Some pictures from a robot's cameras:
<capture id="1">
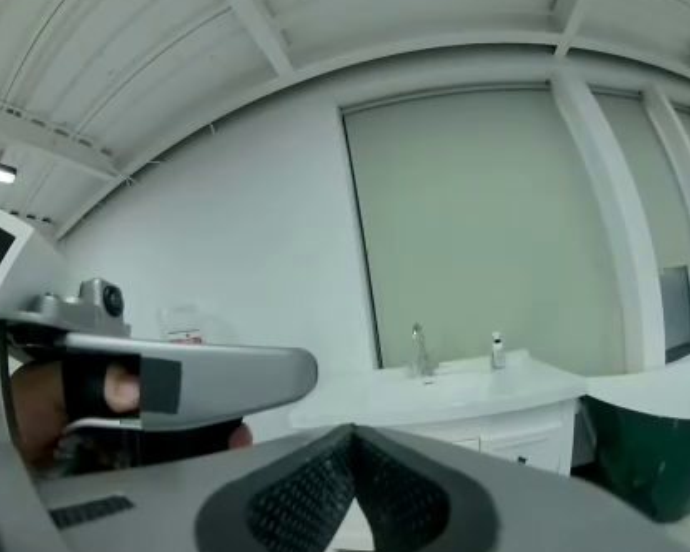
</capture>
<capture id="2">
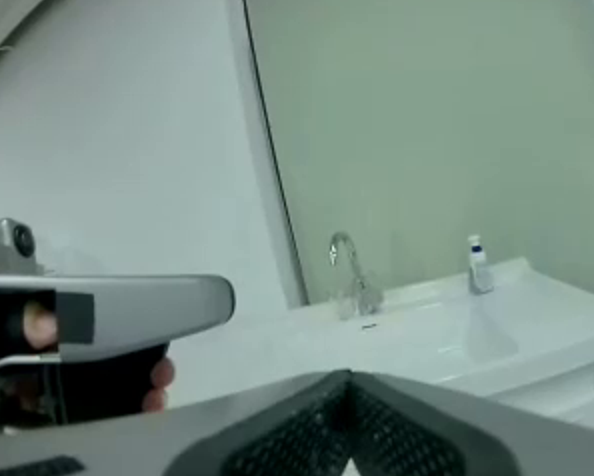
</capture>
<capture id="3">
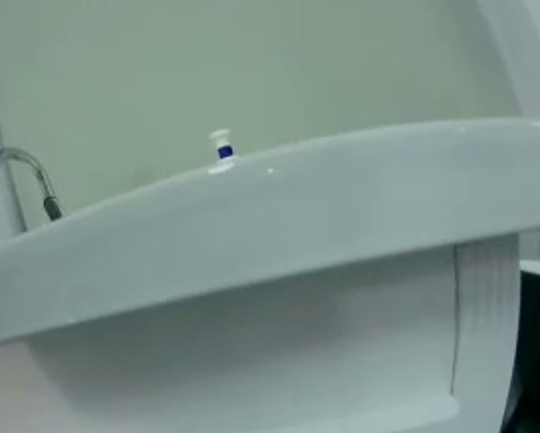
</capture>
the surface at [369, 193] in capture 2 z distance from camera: 3.2 feet
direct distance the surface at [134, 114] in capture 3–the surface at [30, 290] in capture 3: 2.4 feet
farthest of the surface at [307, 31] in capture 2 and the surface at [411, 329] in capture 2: the surface at [307, 31] in capture 2
